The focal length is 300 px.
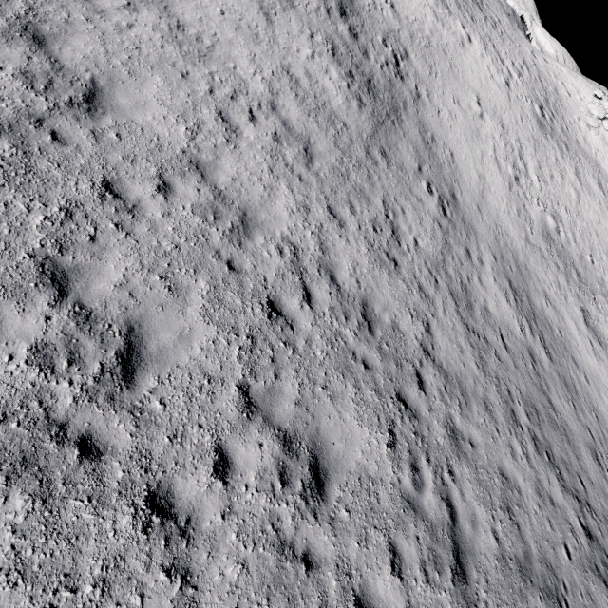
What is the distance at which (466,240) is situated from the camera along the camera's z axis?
1366cm

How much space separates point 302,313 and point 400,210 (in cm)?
684

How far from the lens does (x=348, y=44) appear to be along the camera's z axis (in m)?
13.8

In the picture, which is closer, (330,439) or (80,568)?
(80,568)

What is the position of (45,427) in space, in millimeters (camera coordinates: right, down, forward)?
(-3642, 1731, 4277)

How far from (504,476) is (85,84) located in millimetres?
14727

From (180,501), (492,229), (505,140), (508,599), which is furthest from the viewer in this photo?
(505,140)

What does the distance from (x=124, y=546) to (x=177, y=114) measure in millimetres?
8957

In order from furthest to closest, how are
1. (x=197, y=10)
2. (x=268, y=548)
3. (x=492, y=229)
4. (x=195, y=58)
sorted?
(x=492, y=229) > (x=197, y=10) > (x=195, y=58) > (x=268, y=548)

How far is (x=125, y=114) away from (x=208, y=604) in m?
9.51

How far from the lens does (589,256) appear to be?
842 inches

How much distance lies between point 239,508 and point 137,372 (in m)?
2.85

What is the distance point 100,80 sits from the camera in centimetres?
700

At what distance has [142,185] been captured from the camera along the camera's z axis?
6547mm

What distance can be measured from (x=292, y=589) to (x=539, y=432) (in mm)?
10253

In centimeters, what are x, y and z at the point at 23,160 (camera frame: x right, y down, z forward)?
(-508, -261, 550)

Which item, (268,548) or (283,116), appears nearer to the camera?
(268,548)

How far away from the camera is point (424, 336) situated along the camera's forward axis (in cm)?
952

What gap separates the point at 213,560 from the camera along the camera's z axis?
4.62 m

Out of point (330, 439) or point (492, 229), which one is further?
point (492, 229)

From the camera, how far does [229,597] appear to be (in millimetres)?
4539

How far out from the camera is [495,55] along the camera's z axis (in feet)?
83.1

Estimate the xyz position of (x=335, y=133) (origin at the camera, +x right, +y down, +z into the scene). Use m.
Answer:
(1.17, -6.25, 11.14)
